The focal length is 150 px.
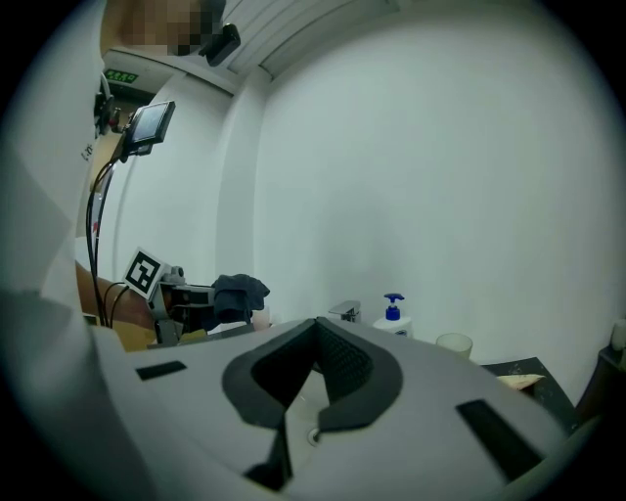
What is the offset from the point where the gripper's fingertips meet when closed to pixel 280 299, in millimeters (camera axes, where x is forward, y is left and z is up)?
(499, 144, -172)

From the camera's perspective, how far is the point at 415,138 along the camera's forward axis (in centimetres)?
32.9

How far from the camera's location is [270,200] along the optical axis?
0.685 meters

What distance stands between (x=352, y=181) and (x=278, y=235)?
37.4 centimetres

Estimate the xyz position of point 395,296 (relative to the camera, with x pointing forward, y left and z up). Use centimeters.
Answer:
(29.5, -17.7, -10.7)

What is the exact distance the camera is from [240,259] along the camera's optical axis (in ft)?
2.221

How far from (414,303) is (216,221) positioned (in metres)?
0.818

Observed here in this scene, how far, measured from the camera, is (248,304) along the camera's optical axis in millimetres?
218

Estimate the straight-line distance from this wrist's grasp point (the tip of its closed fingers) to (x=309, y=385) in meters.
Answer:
0.357

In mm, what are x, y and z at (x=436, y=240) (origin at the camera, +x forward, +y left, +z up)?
(308, -302, 18)

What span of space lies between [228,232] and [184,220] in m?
0.432

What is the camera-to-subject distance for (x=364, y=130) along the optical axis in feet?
1.393

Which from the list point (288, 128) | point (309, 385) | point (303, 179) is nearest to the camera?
point (309, 385)

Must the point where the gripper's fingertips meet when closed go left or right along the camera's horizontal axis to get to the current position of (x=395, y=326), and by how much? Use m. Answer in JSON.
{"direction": "right", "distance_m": 0.181}

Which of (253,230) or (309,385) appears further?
(253,230)

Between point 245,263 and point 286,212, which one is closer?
point 286,212

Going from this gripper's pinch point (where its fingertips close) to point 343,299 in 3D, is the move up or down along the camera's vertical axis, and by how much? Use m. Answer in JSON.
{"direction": "down", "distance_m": 0.113}

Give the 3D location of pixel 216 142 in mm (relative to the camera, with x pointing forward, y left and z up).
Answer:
(844, 739, 788)

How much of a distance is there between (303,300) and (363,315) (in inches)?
8.92

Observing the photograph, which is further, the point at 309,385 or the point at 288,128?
the point at 288,128

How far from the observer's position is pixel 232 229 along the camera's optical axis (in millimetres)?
665

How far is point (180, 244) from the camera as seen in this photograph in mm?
724

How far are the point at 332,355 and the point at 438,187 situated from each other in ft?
1.452

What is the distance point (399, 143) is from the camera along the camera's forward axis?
1.174 ft

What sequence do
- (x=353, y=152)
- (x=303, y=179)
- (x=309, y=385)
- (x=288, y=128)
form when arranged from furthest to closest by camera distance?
(x=288, y=128) > (x=303, y=179) > (x=353, y=152) > (x=309, y=385)

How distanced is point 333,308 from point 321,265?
18.5 cm

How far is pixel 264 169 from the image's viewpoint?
2.435ft
